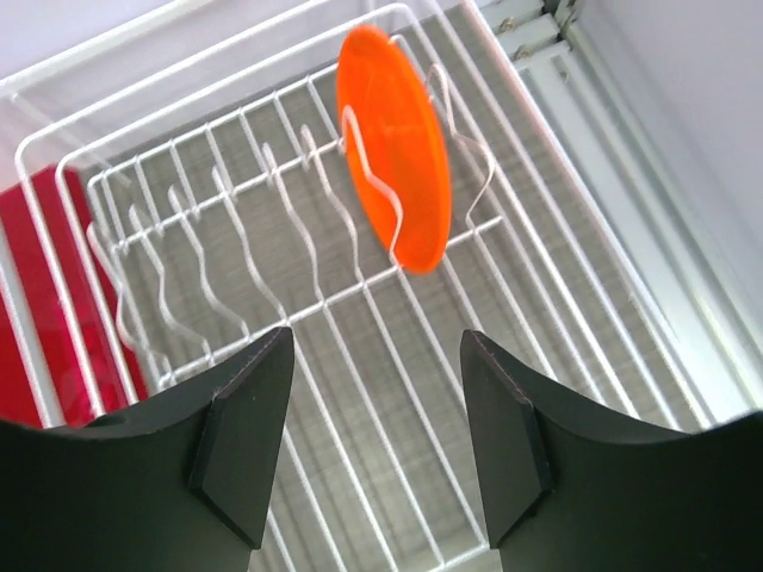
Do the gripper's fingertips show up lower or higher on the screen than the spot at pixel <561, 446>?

Higher.

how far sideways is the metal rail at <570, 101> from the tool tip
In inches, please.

right: 6

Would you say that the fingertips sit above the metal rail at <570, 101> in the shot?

No.

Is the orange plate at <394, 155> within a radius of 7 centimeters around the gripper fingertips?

No.

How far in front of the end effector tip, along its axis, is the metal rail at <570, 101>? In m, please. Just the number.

0.28

